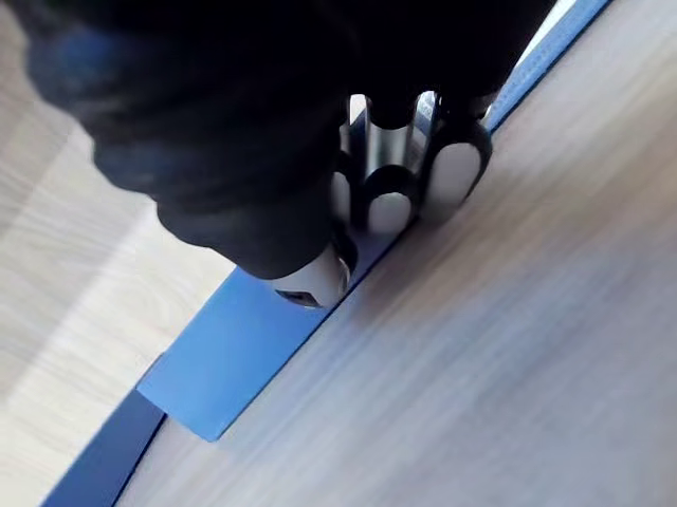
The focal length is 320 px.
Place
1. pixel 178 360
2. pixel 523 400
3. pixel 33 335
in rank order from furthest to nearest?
pixel 33 335 > pixel 178 360 > pixel 523 400

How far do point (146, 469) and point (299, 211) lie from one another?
0.248 m

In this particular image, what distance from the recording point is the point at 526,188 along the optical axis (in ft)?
0.321

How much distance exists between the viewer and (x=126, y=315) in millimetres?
392

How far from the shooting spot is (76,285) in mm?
375

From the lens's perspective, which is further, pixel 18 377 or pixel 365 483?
pixel 18 377

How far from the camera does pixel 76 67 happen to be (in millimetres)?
40

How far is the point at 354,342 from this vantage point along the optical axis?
0.116 meters

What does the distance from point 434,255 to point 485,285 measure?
0.107 feet

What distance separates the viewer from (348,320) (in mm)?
130

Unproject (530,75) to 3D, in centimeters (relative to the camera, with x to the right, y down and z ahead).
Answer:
(9.4, -9.0, 14.8)

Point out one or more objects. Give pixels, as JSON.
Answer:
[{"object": "blue folder", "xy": [233, 358]}]

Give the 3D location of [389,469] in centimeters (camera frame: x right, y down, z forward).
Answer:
(1.3, 4.4, 6.8)

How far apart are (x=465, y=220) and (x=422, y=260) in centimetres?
2.1

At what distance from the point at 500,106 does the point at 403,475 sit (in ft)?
0.535

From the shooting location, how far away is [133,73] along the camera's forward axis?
1.57 inches

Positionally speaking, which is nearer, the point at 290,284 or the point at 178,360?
the point at 290,284

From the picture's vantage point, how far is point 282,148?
5.3 cm
